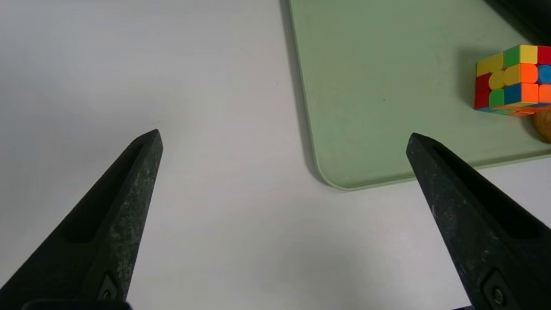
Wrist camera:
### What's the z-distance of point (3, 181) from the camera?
288 millimeters

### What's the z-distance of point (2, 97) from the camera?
292 millimeters

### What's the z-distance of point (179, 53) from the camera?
323 millimeters

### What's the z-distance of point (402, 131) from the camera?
355 millimeters

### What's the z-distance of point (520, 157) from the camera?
377 millimeters

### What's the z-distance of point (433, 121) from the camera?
362 millimeters

